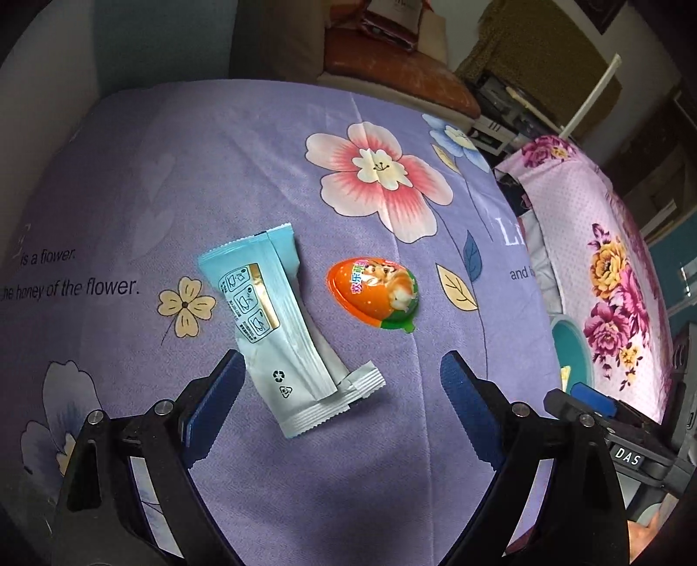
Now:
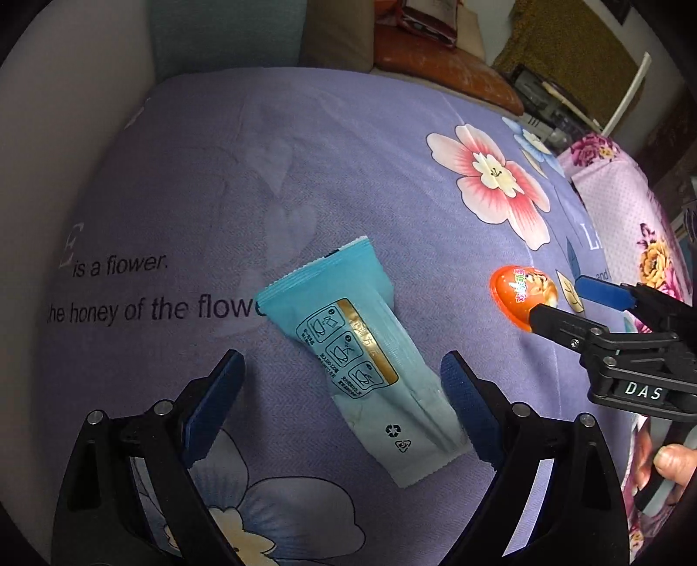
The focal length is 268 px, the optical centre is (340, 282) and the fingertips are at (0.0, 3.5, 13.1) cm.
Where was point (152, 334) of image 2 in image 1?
[60, 306]
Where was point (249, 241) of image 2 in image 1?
[123, 239]
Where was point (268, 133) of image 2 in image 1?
[163, 147]
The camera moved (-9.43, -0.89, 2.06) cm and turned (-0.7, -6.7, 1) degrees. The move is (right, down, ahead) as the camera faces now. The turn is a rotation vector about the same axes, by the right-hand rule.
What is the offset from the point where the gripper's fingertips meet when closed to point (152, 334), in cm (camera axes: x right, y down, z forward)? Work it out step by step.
In image 1: (60, 306)
Lens distortion: too large to triangulate
Estimated depth ≈ 12.1 cm
Right of the camera ≈ -10.6 cm
Down from the camera ≈ 2.9 cm
Offset = (right, down, depth) - fingertips = (-10.6, 2.9, 12.1) - (0.0, 3.5, 13.1) = (-10.6, -0.6, -1.0) cm
Between the fingers? no
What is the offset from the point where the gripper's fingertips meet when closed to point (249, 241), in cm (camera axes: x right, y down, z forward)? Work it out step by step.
In image 1: (123, 239)
Lens distortion: too large to triangulate
Estimated depth ≈ 15.3 cm
Right of the camera ≈ -5.5 cm
Down from the camera ≈ -2.5 cm
Offset = (right, down, depth) - fingertips = (-5.5, -2.5, 15.3) - (0.0, 3.5, 13.1) = (-5.5, -6.0, 2.2) cm
Between the fingers? no
